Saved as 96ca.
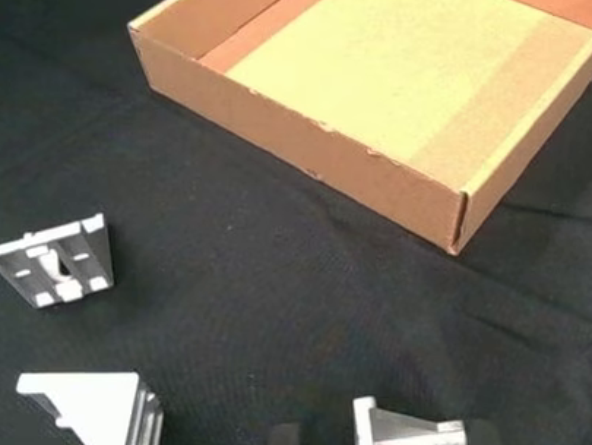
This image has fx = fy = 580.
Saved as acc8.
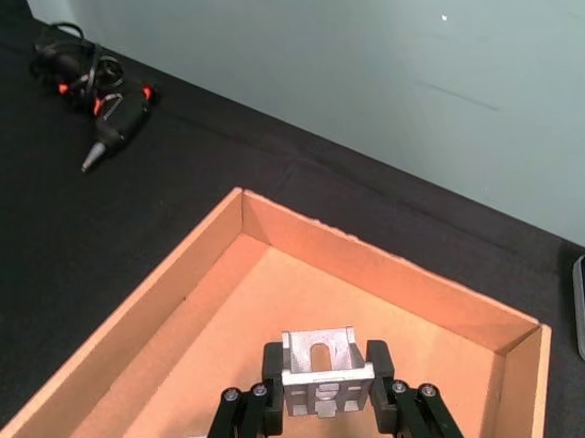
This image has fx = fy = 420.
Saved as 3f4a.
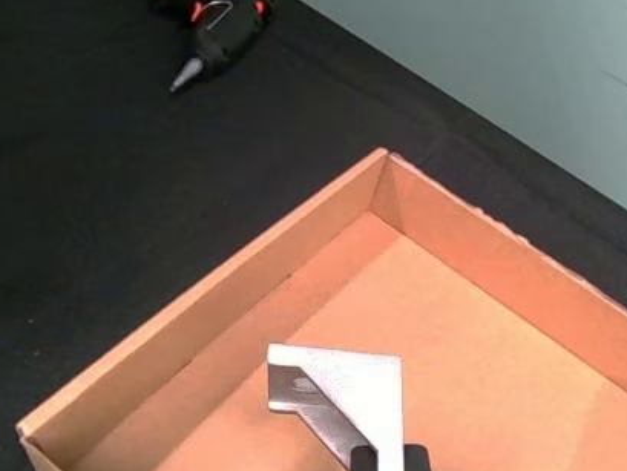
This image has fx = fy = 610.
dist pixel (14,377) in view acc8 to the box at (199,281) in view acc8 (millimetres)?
roughly 107 millimetres
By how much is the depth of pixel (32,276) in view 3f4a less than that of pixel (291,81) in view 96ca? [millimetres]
71 millimetres
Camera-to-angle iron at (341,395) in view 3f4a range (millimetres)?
roughly 155 millimetres
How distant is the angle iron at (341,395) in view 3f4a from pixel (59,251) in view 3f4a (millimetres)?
roughly 169 millimetres
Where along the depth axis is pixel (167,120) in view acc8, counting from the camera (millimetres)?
roughly 378 millimetres
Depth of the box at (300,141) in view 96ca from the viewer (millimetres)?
roughly 271 millimetres
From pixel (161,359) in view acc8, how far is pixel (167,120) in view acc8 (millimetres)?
roughly 227 millimetres
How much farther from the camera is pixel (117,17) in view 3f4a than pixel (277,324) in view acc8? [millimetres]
146 millimetres
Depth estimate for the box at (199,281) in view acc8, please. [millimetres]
roughly 265 millimetres
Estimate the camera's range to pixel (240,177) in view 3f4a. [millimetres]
roughly 324 millimetres
